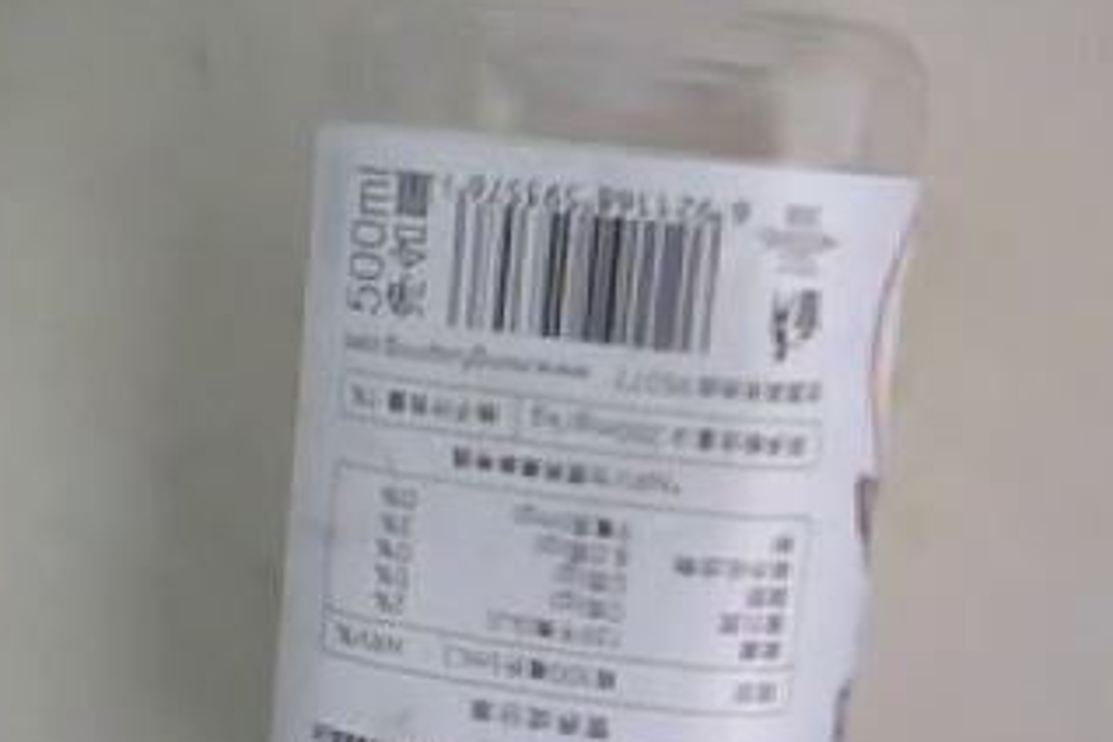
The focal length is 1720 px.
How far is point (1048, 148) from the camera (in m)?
0.207
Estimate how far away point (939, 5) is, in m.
0.207
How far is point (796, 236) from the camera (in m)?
0.154
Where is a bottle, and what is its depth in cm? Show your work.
Location: (614, 246)
Edge pixels: (283, 649), (848, 694)
Span in the image = √((848 - 283)² + (694 - 649)²) = 567 px
Real span ≈ 5.6 cm
Distance = focal length × real span / span in the image = 1720 × 5.6 / 567 = 17.0 cm
